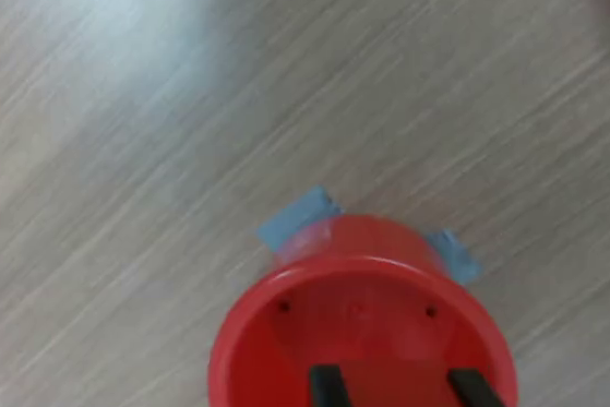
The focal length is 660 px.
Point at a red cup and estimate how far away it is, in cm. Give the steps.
Pixel: (240, 339)
Opposite edges: (222, 326), (495, 326)
Apparent size = 495 - 222 = 273 px
Real size ≈ 8.3 cm
Distance = focal length × real size / apparent size = 660 × 8.3 / 273 = 20.1 cm
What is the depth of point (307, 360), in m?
0.282
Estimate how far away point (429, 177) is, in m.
0.264
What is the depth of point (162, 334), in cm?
29.7
